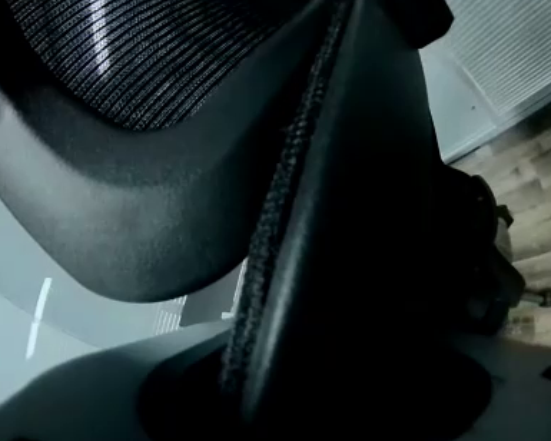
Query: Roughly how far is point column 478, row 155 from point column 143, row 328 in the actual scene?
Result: roughly 1942mm
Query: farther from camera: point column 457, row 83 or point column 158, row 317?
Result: point column 158, row 317
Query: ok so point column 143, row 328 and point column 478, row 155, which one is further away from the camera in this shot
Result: point column 143, row 328
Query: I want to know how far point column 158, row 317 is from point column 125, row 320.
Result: roughly 181mm
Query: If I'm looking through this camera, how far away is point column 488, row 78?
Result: roughly 507mm
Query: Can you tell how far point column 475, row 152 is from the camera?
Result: roughly 785mm
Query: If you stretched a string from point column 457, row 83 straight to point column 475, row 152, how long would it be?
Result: roughly 412mm
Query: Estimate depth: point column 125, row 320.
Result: roughly 1008mm
